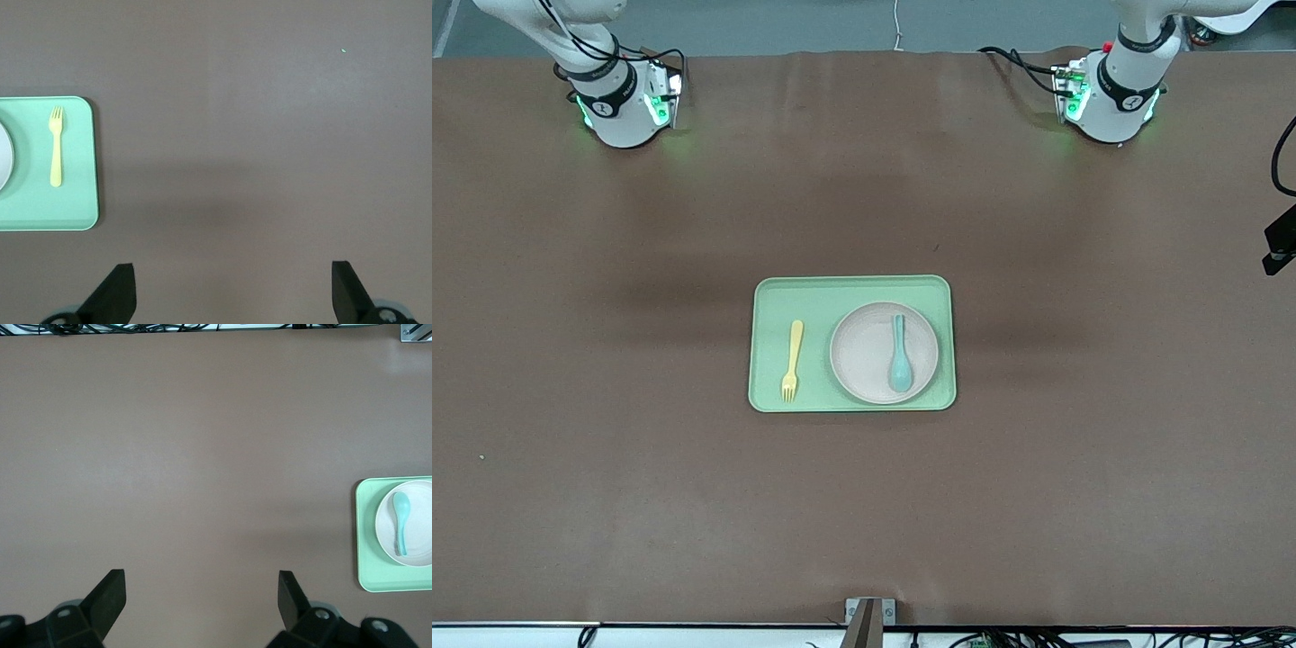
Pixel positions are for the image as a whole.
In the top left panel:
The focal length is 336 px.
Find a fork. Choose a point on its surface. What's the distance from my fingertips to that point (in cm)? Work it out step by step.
Where the fingertips would meet: at (234, 268), depth: about 16.4 cm
Fork: at (57, 146), depth: about 65.1 cm
Ahead = object depth - fingertip depth = 65.1 - 16.4 = 48.7 cm
Right of the fingertips: about -37.9 cm
Down from the fingertips: about -6.0 cm
Distance = sqrt(ahead^2 + right^2 + down^2) = sqrt(48.7^2 + (-37.9)^2 + (-6.0)^2) = 62.0 cm
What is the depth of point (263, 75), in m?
0.63
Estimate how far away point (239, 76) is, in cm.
62.9
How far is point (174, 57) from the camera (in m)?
0.63
